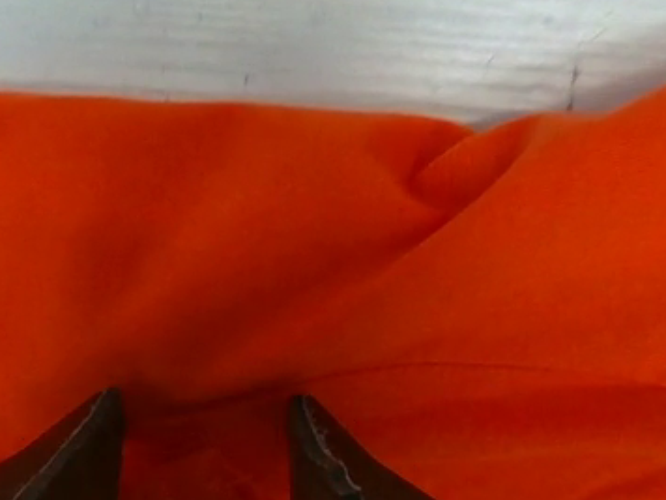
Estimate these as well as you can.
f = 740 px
From the lens, the spot at (339, 396) is about 145 mm away.
The distance from the camera to the spot at (616, 0) is 149 mm.
The spot at (614, 212) appears at a camera distance of 135 mm.
Along the camera's viewing axis, the spot at (376, 169) is 139 mm out.
Between the spot at (614, 212) and the spot at (376, 169), the distance is 41 mm.
In camera coordinates, the spot at (650, 289) has a depth of 140 mm.
A string stretched from the spot at (650, 289) to the spot at (395, 371) would measure 48 mm.
